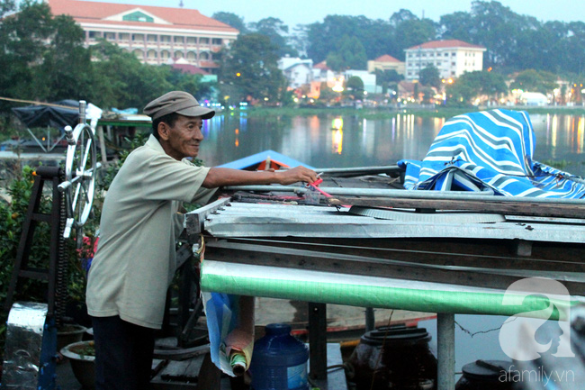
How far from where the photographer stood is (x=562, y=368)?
2.83m

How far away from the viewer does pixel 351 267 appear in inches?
89.2

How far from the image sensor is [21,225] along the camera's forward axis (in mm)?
4145

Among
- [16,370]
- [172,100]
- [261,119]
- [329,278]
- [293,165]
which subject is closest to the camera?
[329,278]

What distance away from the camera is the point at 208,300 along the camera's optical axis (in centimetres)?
236

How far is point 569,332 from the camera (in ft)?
8.43

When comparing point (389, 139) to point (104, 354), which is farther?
point (389, 139)

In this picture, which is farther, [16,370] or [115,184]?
[16,370]

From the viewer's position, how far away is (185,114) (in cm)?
265

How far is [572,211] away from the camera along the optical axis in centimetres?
241

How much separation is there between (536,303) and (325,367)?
1.80 m

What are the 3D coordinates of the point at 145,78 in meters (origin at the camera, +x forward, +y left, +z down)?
(47.00, 9.95, -7.85)

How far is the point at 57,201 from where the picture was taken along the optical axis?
3.61 meters

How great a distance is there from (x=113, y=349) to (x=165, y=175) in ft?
2.42

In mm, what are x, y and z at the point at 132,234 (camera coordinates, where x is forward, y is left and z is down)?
(2574, 592, 147)

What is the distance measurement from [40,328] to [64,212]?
722mm

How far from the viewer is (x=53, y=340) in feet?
11.5

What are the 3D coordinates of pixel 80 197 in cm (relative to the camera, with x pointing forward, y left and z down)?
(518, 158, 2)

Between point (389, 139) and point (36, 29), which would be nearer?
point (36, 29)

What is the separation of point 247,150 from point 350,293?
40635 millimetres

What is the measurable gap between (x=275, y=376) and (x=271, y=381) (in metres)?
0.03

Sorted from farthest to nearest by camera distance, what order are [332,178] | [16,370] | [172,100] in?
[332,178] → [16,370] → [172,100]

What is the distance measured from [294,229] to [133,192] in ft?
2.18
